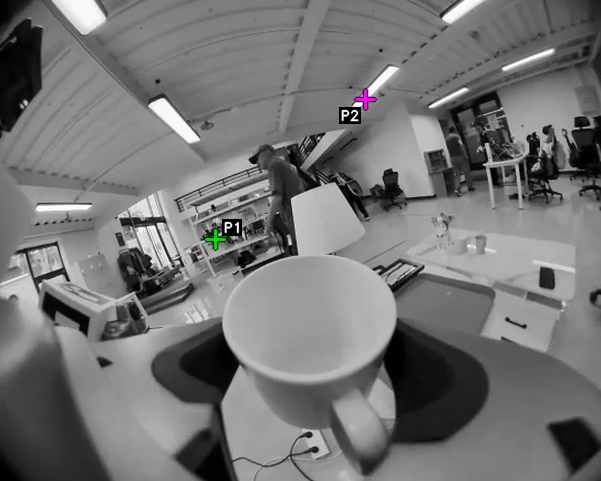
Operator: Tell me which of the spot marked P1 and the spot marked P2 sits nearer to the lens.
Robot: The spot marked P2.
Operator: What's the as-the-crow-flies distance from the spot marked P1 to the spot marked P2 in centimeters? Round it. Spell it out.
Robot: Three hundred ninety-nine centimetres.
